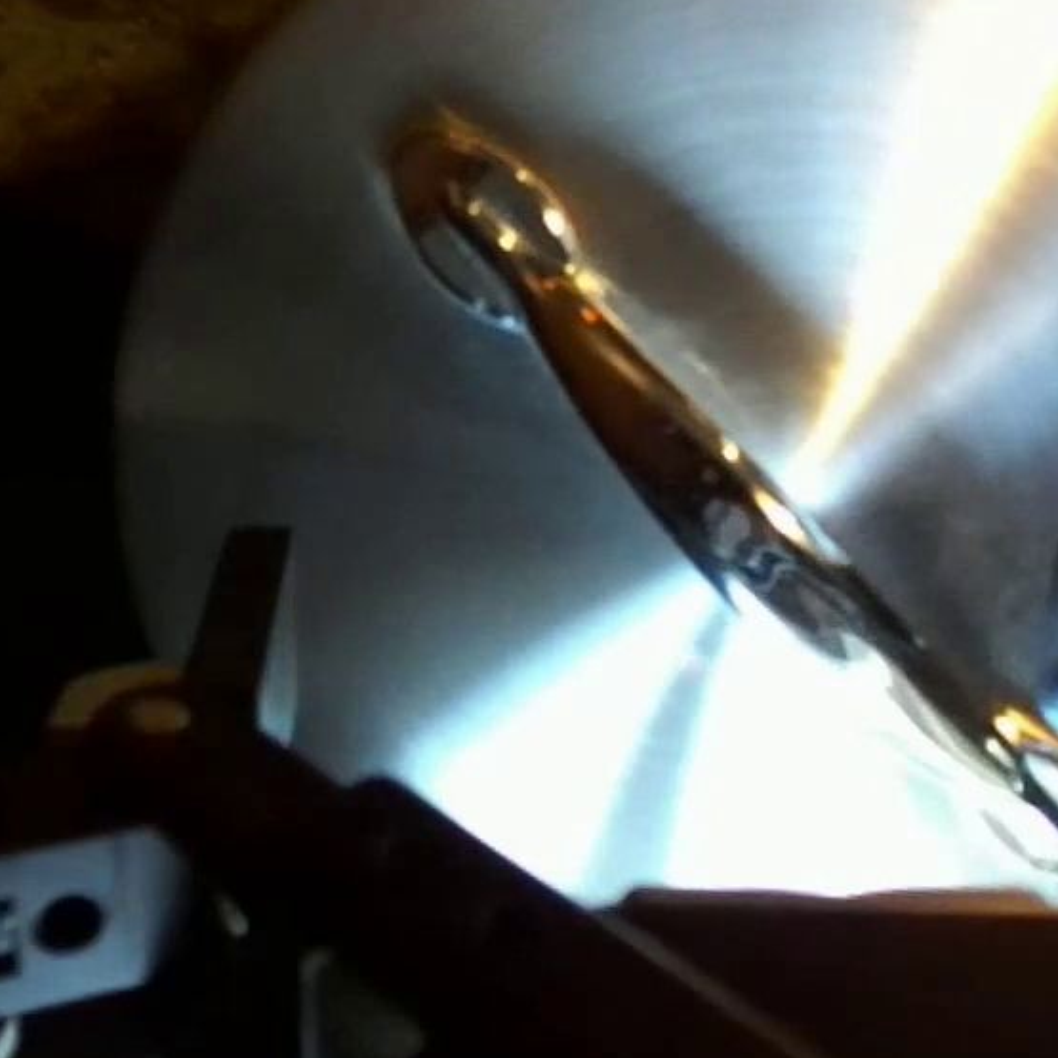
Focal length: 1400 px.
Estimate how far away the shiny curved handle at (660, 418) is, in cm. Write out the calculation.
True span ≈ 12.1 cm
Edge pixels: (402, 138), (1003, 789)
Span in pixels = √((1003 - 402)² + (789 - 138)²) = 886 px
Depth = focal length · true span / span in pixels = 1400 · 12.1 / 886 = 19.1 cm
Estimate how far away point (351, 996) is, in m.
0.100
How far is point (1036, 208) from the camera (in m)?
0.175
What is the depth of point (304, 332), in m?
0.190
